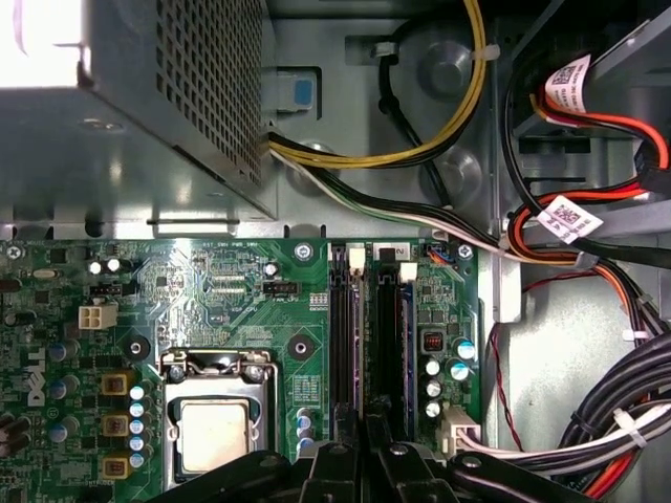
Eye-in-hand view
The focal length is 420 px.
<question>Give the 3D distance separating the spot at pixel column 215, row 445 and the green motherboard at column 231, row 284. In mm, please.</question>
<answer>approximately 71 mm</answer>
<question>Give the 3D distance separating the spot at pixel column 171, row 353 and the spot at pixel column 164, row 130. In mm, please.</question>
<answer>approximately 140 mm</answer>
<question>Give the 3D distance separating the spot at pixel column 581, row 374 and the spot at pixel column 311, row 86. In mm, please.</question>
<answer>approximately 193 mm</answer>
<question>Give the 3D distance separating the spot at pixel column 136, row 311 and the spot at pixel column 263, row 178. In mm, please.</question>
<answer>approximately 87 mm</answer>
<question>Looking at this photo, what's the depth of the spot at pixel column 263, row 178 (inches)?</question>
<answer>approximately 6.4 in</answer>
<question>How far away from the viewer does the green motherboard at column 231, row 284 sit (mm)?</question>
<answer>approximately 188 mm</answer>
